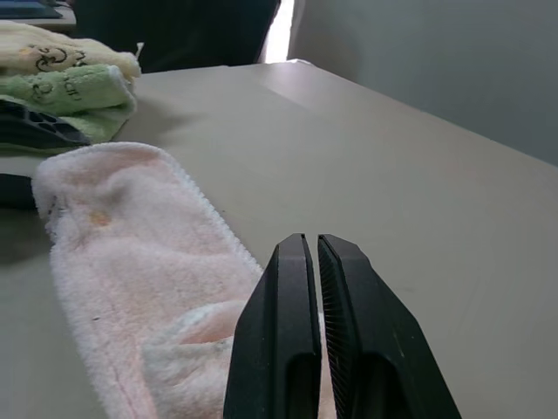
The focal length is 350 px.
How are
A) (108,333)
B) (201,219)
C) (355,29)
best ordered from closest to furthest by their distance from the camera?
(108,333) → (201,219) → (355,29)

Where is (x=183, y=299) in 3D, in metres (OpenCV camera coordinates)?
(-0.053, 0.052, 0.199)

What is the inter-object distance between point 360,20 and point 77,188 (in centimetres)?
81.8

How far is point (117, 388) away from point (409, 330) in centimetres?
14.4

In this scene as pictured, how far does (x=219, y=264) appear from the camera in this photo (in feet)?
0.747

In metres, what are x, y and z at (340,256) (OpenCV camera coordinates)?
(0.015, 0.011, 0.081)

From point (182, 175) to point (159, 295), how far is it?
0.121 meters

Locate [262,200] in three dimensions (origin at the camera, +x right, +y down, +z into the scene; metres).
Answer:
(-0.010, -0.008, 0.297)

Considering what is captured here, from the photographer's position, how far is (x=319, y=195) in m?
0.315

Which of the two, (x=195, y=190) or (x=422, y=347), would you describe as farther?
(x=195, y=190)

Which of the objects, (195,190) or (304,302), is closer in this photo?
(304,302)

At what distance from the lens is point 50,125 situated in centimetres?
25.7

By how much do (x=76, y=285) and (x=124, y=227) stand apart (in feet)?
0.174

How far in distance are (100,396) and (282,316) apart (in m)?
0.136

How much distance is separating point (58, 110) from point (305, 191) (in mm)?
246

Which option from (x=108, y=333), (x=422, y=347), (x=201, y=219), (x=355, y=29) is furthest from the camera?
(x=355, y=29)

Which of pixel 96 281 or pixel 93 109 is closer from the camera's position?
pixel 96 281

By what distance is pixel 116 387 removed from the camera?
0.507 feet

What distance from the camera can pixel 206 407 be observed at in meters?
0.131

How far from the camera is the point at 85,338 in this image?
17.6 centimetres

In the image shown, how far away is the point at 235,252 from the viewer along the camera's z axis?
0.783ft

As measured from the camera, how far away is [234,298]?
202 mm

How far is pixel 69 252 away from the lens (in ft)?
0.690
